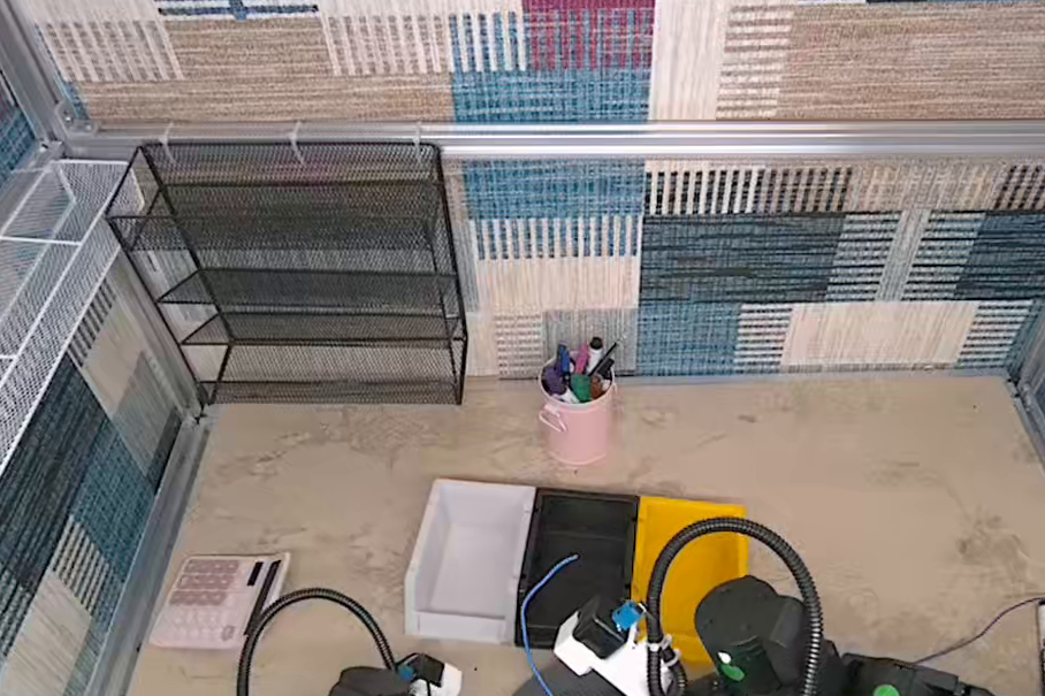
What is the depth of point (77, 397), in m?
0.994
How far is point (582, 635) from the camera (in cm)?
59.0
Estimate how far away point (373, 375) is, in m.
1.251
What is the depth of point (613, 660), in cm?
59.3
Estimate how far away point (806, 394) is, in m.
1.231
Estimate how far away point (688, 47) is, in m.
0.920
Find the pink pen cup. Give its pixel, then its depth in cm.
(582, 434), 110.4 cm
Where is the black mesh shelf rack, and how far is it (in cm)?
(290, 273), 112.8 cm
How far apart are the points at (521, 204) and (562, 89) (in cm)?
15.6
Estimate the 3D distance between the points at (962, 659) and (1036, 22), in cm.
67.8
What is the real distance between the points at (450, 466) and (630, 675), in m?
0.615
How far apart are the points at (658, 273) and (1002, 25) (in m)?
0.461
